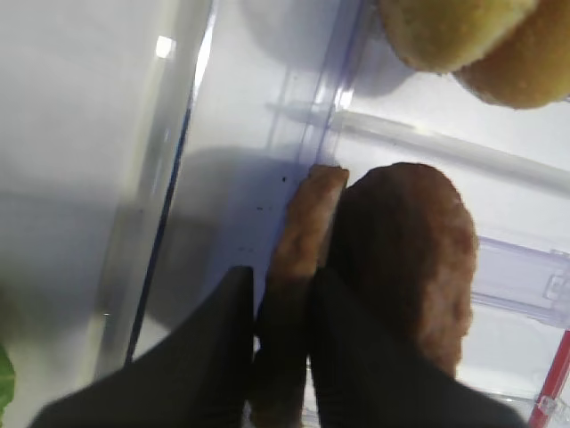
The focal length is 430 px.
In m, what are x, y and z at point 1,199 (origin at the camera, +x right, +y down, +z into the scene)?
(-0.114, -0.001, 0.175)

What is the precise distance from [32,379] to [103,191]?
3.55 inches

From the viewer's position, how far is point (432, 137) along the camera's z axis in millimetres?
204

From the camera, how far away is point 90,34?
16.9 cm

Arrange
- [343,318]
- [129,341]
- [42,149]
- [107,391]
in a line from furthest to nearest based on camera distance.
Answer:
1. [129,341]
2. [42,149]
3. [343,318]
4. [107,391]

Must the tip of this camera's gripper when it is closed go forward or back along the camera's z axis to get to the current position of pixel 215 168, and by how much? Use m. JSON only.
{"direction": "forward", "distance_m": 0.067}

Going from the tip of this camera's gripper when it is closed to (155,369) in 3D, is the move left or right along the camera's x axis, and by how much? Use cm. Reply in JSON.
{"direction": "left", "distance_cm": 2.0}

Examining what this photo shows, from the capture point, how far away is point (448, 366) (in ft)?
0.377

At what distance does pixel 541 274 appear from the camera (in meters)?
0.229

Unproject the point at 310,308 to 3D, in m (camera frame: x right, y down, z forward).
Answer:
(0.006, 0.029, 0.116)

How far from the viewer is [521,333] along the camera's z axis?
23.4 centimetres

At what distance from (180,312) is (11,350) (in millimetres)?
71

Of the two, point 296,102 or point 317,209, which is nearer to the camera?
point 317,209

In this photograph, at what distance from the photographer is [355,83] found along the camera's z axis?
7.57 inches

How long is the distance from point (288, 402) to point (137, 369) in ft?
0.170

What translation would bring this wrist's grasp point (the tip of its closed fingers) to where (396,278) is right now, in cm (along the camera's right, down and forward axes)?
(3.3, -0.2, 0.5)

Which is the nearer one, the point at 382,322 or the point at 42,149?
the point at 382,322

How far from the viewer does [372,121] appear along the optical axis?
198 millimetres

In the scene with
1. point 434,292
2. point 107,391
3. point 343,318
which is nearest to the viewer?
point 107,391

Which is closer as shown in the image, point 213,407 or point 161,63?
point 213,407

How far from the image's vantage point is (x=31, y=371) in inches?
7.52

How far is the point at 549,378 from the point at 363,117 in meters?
0.182

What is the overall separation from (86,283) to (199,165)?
70 millimetres

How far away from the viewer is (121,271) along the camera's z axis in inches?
7.44

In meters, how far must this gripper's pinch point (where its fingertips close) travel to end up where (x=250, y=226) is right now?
0.078

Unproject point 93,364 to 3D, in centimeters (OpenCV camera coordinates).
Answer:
(-8.6, 7.2, 19.4)
